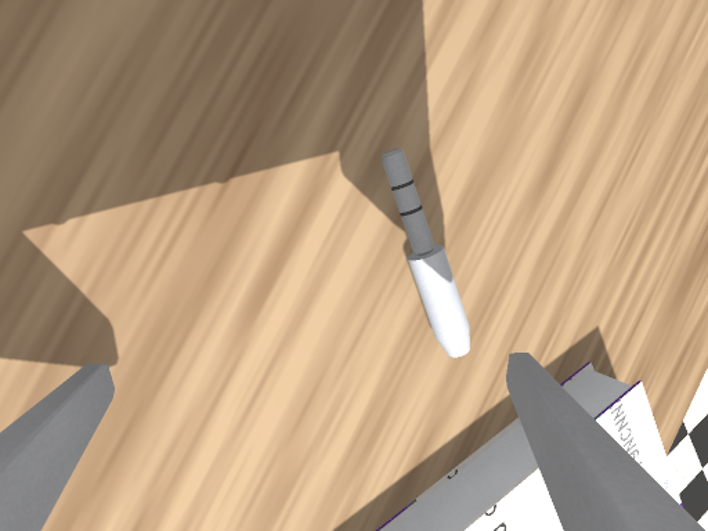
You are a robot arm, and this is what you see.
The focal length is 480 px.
1. How far away does the plug at 427,262 sit from the point where this was shot (cm)? Round it. Reply in plain English.
The depth is 13 centimetres.
2. i need the depth for the spot at 20,123
Give it in cm. Round it. Reply in plain English.
About 10 centimetres.
3. How much distance separates the camera from the spot at 537,83 (cm)? Round it. Reply in plain English.
Its depth is about 15 centimetres.
4. How far is the spot at 198,385 from where the picture was taken (cm)? Round it. Reply in plain English.
About 12 centimetres from the camera.
5. What's the distance from my viewpoint to the spot at 104,35 (cm)? Round it. Reply in plain English.
Approximately 11 centimetres.
6. What's the camera's distance to the spot at 383,522 (cm)? Round it. Reply in plain English.
The spot at 383,522 sits about 15 centimetres away.
7. Based on this photo, what's the distance between the plug at 427,262 and the spot at 537,83 (cm)? Round it. Reply in plain English.
My estimate is 7 centimetres.
8. Depth estimate for the spot at 239,112, please. Give it in cm. Round it. Reply in plain English.
Maybe 12 centimetres.
